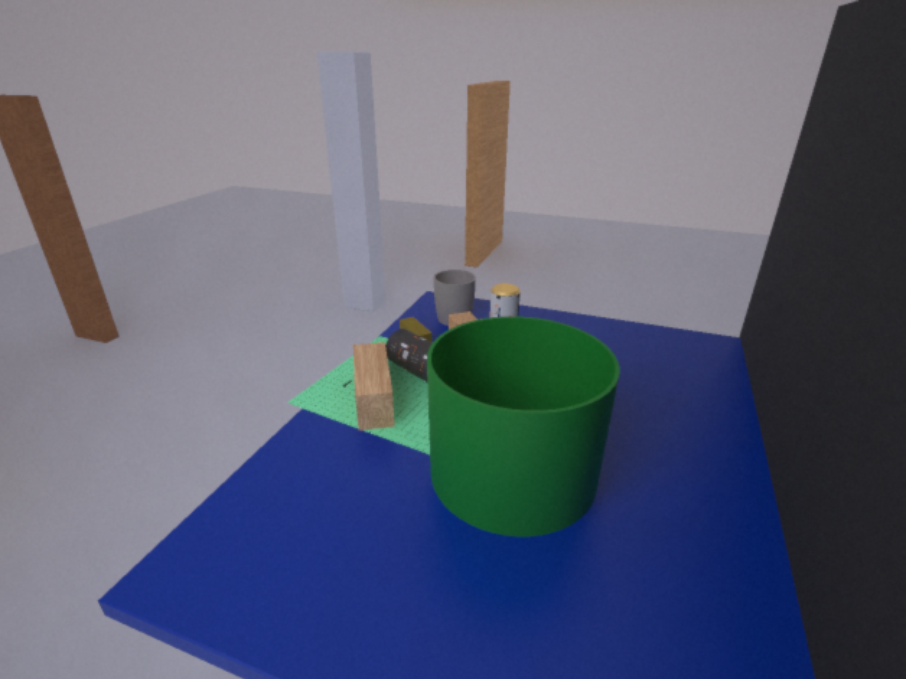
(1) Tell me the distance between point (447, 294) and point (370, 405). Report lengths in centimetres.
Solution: 37
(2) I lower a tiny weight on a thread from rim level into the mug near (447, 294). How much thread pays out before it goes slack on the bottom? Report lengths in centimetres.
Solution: 9
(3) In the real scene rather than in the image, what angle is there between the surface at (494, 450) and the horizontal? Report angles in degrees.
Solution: 89
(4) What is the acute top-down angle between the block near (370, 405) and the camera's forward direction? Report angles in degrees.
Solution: 11
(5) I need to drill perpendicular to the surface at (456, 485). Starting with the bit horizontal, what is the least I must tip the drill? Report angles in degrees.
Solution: 1
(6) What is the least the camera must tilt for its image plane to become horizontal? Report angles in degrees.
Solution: 62
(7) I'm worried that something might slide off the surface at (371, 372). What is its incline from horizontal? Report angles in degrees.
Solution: 0
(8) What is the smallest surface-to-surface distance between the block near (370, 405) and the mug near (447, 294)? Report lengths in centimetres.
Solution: 21
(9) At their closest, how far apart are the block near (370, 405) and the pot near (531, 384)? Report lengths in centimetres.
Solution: 9
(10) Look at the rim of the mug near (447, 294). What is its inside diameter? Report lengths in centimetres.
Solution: 8
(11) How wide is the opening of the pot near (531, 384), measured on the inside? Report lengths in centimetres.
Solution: 22
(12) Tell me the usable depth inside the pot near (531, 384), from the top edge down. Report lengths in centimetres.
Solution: 18
